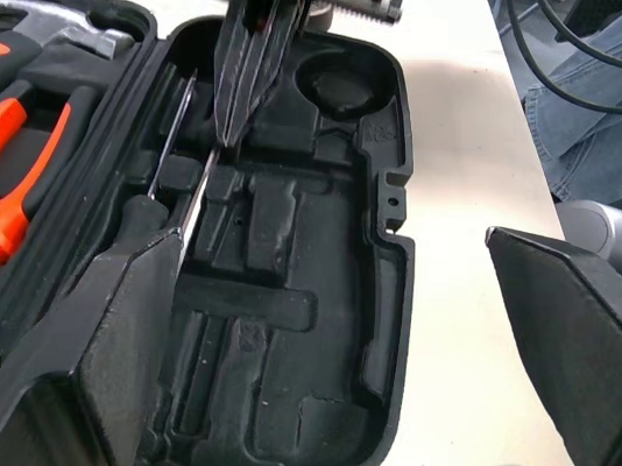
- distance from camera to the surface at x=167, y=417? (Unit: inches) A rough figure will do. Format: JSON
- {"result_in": 6}
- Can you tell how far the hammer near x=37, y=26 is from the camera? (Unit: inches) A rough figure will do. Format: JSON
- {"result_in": 10}
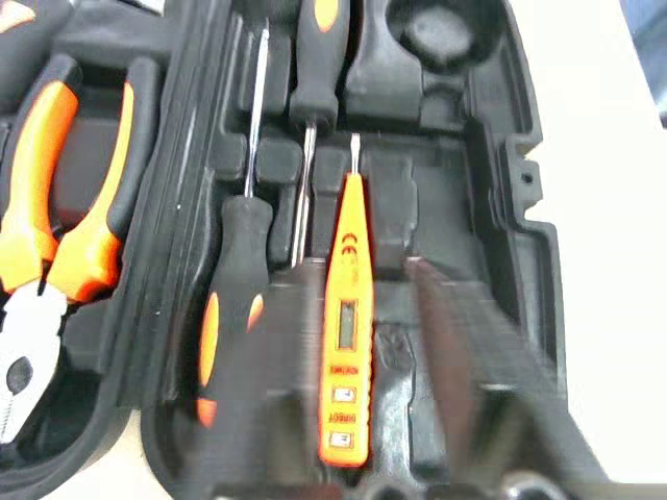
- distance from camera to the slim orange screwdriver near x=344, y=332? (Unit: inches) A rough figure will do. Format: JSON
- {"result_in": 6}
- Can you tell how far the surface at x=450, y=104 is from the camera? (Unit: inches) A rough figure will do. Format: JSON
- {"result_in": 7}
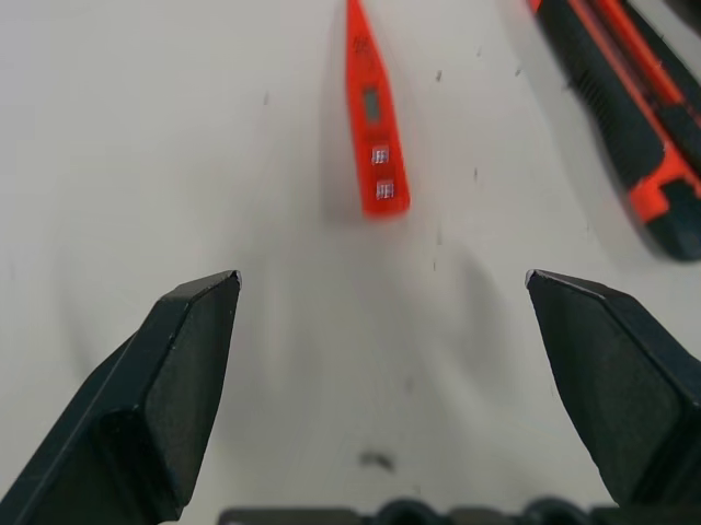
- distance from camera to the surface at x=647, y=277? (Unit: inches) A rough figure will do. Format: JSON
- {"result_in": 6}
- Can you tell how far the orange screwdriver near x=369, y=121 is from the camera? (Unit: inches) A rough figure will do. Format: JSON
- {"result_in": 6}
